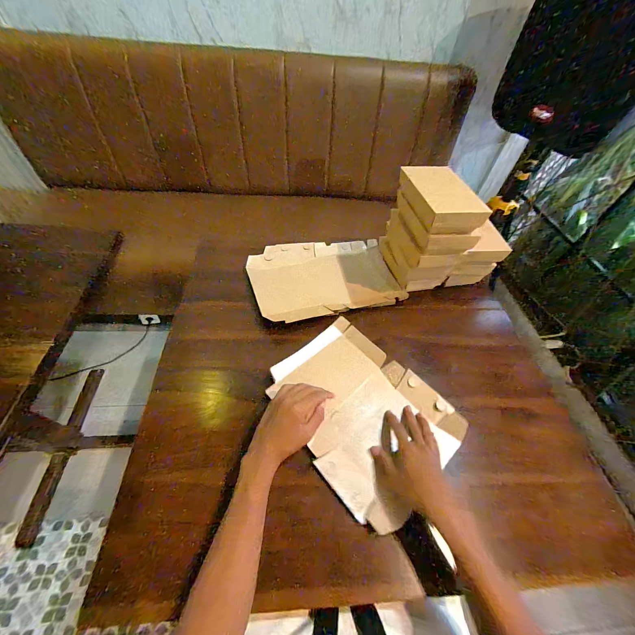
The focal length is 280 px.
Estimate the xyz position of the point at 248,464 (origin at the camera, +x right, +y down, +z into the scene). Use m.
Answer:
(-0.096, 0.205, 0.391)

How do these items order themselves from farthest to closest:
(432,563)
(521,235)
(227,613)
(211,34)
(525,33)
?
1. (521,235)
2. (211,34)
3. (525,33)
4. (432,563)
5. (227,613)

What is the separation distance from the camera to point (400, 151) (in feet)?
4.565

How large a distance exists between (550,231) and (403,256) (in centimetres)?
125.4

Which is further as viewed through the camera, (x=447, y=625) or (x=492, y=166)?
(x=492, y=166)

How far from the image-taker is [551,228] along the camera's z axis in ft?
4.613

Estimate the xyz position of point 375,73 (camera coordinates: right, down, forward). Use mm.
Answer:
(238, -994, 1140)

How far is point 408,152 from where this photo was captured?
139.0 centimetres

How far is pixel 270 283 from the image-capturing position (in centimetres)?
67.1

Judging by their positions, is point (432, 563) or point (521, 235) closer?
point (432, 563)

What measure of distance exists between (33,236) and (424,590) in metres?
0.826

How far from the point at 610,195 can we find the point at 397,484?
172.9 cm

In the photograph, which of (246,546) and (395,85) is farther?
(395,85)

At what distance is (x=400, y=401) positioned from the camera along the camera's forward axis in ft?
1.723

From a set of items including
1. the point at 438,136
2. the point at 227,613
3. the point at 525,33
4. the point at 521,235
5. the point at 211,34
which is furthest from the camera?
the point at 521,235

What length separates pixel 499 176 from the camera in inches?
60.92

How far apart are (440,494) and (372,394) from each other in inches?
7.27

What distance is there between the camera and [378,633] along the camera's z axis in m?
0.373

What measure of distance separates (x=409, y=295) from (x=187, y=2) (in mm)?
1388

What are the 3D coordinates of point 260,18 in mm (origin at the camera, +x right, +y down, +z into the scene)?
(-226, -1183, 1106)

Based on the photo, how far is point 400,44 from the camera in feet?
3.776

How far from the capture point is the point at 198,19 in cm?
108.2

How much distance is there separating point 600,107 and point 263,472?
1.436m
